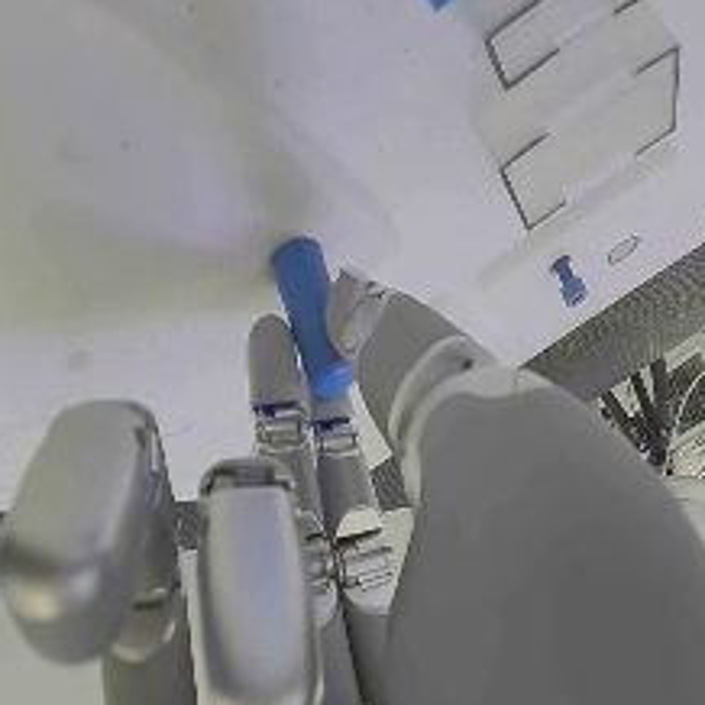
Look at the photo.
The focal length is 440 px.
1. Could you check which is nearer to the camera, the peg at (302, 312) or the spot at (460, 195)?
peg at (302, 312)
2. how far away is the spot at (396, 17) from the camera in this shot
Answer in millimetres. Roughly is fine. Just the number.
98
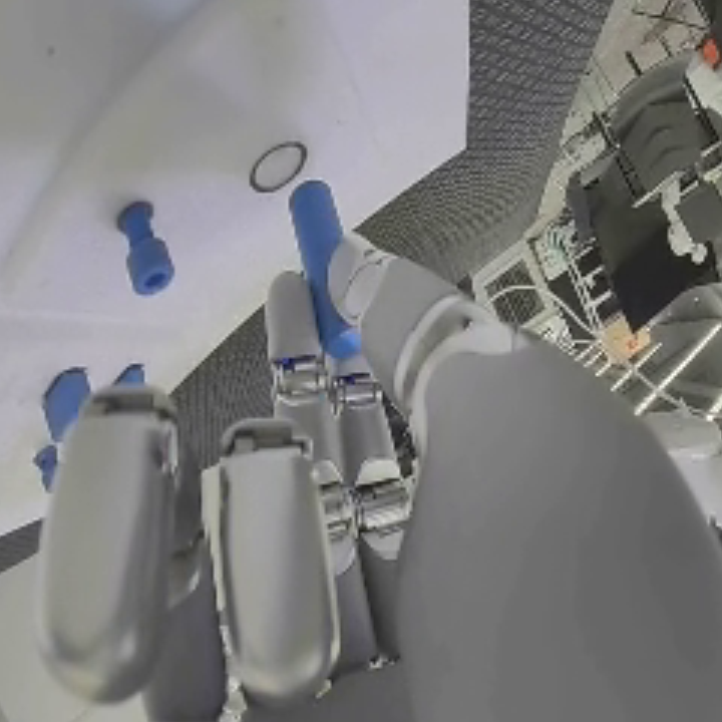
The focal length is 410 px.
3. Could you check which is nearer to the camera, the spot at (422, 31) or the spot at (169, 85)?
spot at (169, 85)
4. how far away is the spot at (194, 31) from the camera in this shot
Answer in millimetres. Roughly is fine. Just the number.
82
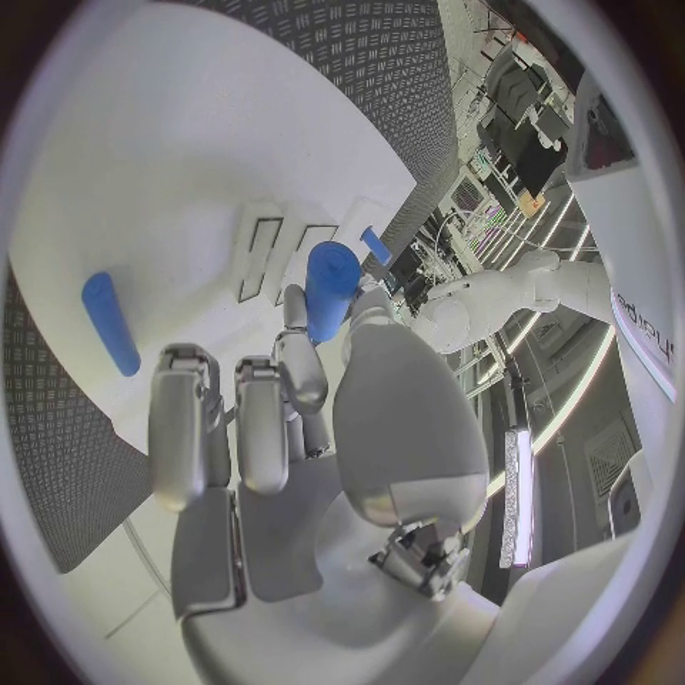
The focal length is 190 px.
5. Could you check which is nearer to the camera, the spot at (464, 184) or the spot at (250, 330)?
spot at (250, 330)
6. how far away is the spot at (240, 307) from the camera in this shot
Answer in millimetres. Roughly is fine. Just the number.
148
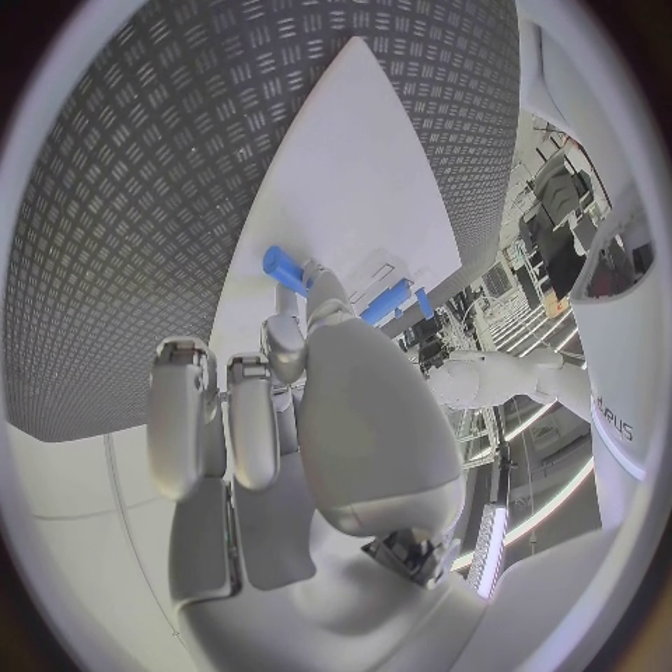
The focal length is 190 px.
7. Could you check which is nearer to the camera, the spot at (359, 142) or the blue cylinder at (286, 265)?
spot at (359, 142)
8. how far away is the spot at (312, 189) from the camera in this shot
Answer in millimetres. Roughly is fine. Just the number.
84
